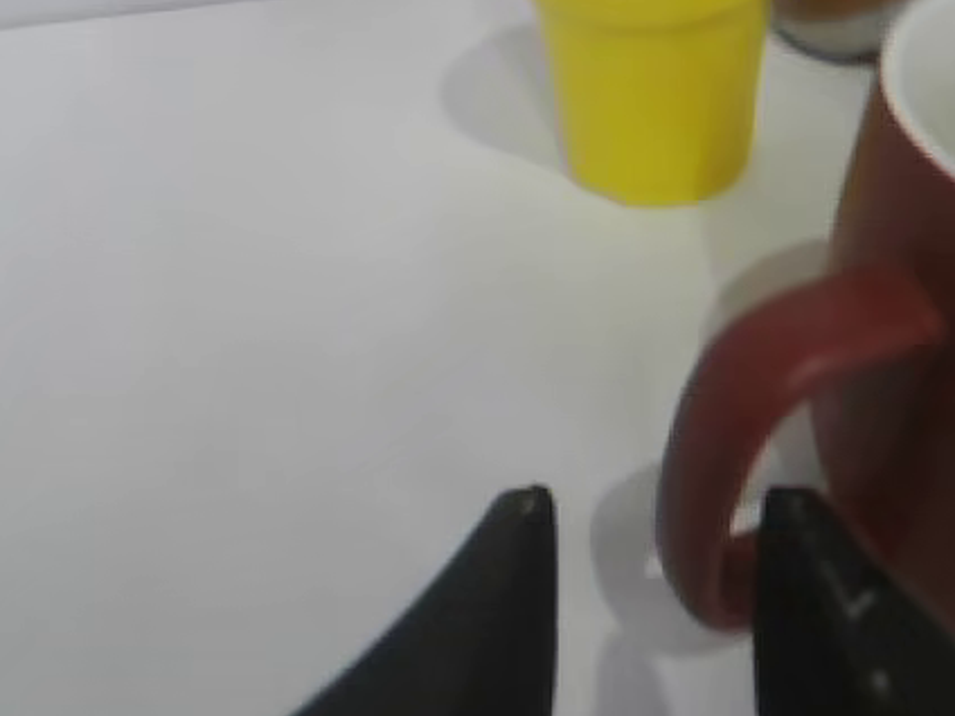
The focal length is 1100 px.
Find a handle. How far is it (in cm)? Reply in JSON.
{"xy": [854, 320], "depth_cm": 14.0}
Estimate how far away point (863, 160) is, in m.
0.155
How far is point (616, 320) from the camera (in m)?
0.240
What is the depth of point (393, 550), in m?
0.197
